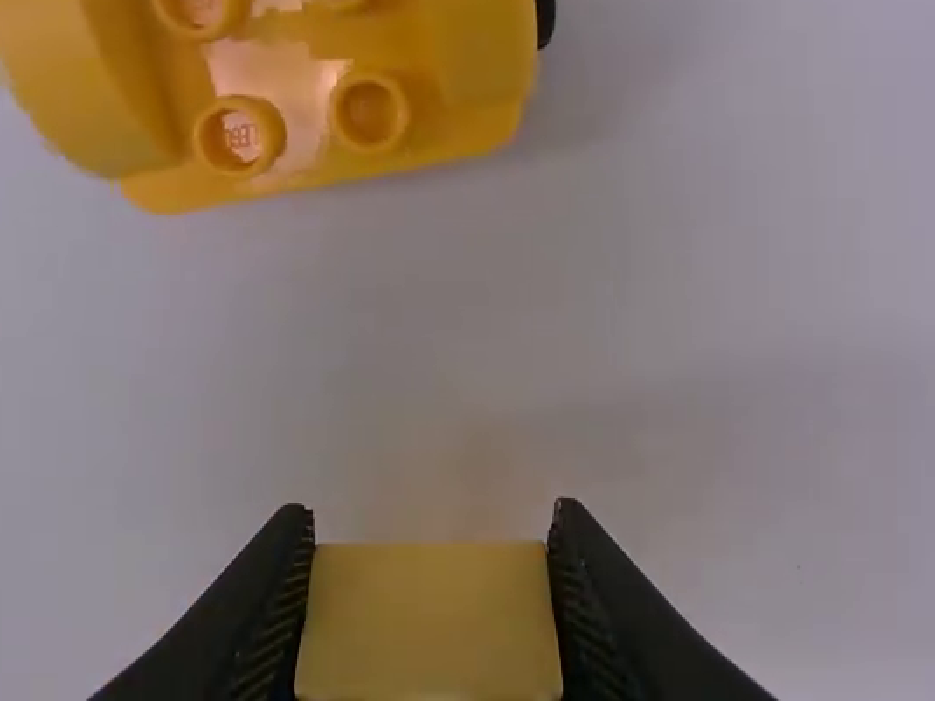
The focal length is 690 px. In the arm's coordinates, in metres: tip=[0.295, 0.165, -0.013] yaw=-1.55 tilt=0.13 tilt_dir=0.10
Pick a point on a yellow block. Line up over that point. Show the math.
Yellow block: pixel (430, 624)
Where the gripper would land: (428, 541)
Error right in the picture ≈ 0.000 m
Error up in the picture ≈ -0.001 m
Picture right, in the arm's axes = (cos(yaw), sin(yaw)) = (cos(-1.55), sin(-1.55)) = (0.021, -1.000)
Picture up, in the arm's axes = (-sin(yaw), cos(yaw)) = (1.000, 0.021)
Move = error right × picture right + error up × picture up = 0.000 × (0.021, -1.000) + (-0.001) × (1.000, 0.021) = (-0.001, 0.000) m
Target = tip + move = (0.295, 0.165) + (-0.001, 0.000) = (0.294, 0.165) m
Length of the move = √((-0.001)² + 0.000²) = 0.001 m
Lined up before moving (within 0.02 m)? 0.001 < 0.02, so yes
